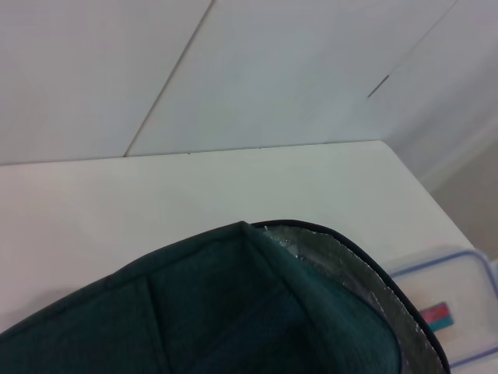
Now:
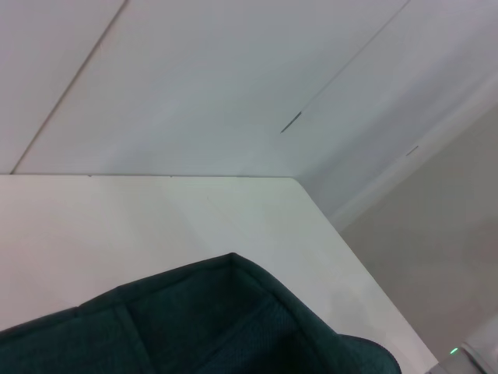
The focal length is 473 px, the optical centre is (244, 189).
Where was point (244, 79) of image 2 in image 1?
[329, 52]
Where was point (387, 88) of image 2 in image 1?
[483, 43]
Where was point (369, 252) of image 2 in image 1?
[465, 211]
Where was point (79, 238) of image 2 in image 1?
[184, 211]
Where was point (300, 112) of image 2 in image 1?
[387, 77]
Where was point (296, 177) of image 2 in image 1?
[383, 139]
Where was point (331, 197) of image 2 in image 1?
[422, 157]
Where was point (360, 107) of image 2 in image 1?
[453, 64]
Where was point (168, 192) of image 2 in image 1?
[258, 163]
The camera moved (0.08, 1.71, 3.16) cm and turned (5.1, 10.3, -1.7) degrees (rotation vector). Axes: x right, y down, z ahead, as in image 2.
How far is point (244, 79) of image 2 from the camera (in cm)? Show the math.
Same point in image 1: (329, 52)
Lens distortion: small
Without the rotation = (329, 52) rotated by (-5.1, -10.3, 1.7) degrees = (245, 100)
Disparity in y = 100 - 79 = 21 px
Pixels from centre = 100 - 189 = -89 px
Depth = (focal length × move down - pixels from centre × move ahead) / disparity = (473 × 1.71 - (-89) × 3.16) / 21 = (808.83 - (-281.24)) / 21 = 1090.07 / 21 = 51.9 cm
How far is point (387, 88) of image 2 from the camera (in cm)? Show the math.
Same point in image 1: (483, 43)
Lens distortion: small
Without the rotation = (483, 43) rotated by (-5.1, -10.3, 1.7) degrees = (383, 102)
Disparity in y = 102 - 88 = 14 px
Pixels from centre = 102 - 189 = -87 px
Depth = (focal length × move down - pixels from centre × move ahead) / disparity = (473 × 1.71 - (-87) × 3.16) / 14 = (808.83 - (-274.92)) / 14 = 1083.75 / 14 = 77.4 cm
